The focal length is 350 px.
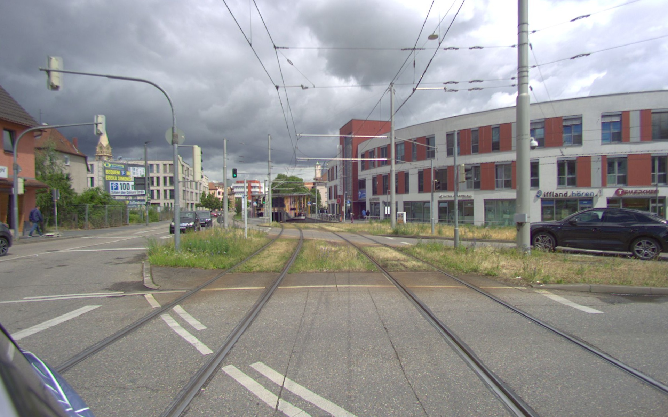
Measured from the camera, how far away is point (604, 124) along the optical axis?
1301 inches

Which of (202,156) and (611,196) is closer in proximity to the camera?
(202,156)

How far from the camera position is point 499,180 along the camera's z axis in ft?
124

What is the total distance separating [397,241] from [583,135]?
25.8m

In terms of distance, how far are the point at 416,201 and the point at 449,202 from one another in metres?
4.66

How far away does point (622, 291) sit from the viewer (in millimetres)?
6801

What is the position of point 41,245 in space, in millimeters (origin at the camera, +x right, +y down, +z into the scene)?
(-14574, 1902, 17602)

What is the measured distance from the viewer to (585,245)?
12.0 meters

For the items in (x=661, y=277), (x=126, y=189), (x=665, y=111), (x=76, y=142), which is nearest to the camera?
(x=661, y=277)

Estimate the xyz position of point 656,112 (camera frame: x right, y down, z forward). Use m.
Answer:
(29.91, -8.46, 31.66)

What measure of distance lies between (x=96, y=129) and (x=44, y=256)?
7387mm

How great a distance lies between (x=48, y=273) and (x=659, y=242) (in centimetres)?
1794

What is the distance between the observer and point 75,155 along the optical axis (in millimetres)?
58627

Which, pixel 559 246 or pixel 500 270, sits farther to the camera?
pixel 559 246

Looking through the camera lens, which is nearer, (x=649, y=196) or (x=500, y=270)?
(x=500, y=270)

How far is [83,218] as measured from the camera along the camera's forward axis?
27.5 meters

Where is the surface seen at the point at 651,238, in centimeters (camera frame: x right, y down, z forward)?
(1019, 97, 1097)

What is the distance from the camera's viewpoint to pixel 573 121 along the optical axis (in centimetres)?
3392

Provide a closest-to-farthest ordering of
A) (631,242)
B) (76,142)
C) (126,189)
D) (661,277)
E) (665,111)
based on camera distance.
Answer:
(661,277) < (631,242) < (665,111) < (126,189) < (76,142)

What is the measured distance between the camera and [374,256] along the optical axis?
12906mm

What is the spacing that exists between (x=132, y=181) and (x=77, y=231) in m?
18.5

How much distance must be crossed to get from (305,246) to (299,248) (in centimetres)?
146

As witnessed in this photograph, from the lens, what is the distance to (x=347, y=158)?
63.1m
